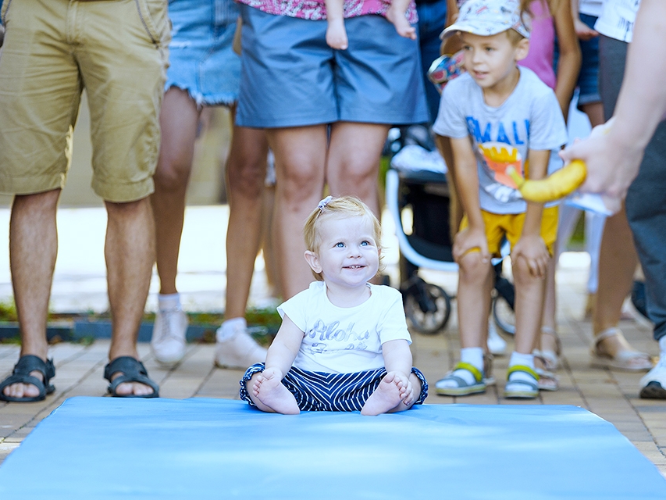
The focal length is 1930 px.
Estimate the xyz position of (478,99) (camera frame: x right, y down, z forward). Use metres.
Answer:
(0.55, -0.57, 7.33)

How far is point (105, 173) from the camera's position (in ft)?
22.5

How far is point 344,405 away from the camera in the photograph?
5699 mm

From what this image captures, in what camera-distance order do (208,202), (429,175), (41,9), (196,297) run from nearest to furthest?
(41,9) < (429,175) < (196,297) < (208,202)

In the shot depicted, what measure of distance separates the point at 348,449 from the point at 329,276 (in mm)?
1347

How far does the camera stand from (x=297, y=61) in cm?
718

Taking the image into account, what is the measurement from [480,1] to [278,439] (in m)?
2.83

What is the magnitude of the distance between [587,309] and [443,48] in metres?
4.40

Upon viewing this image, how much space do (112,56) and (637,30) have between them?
9.90 feet

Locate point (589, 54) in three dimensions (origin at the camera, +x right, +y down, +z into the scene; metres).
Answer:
(1.14, -0.87, 8.55)

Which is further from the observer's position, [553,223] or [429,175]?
[429,175]

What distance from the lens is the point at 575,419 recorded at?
17.1 feet

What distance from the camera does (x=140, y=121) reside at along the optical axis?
6.79 m

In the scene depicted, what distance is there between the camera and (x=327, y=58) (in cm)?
730

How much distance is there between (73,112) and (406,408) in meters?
2.07

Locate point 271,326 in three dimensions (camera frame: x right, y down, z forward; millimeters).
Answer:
(-313, 391, 9783)

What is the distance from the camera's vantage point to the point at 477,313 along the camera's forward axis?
7.40m

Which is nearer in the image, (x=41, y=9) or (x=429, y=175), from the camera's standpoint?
(x=41, y=9)

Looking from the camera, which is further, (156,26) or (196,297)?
(196,297)

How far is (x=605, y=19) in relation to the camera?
7.06m

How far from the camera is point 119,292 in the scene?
7.06 m

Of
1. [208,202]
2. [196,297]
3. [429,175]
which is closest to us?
[429,175]

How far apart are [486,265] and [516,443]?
273 cm
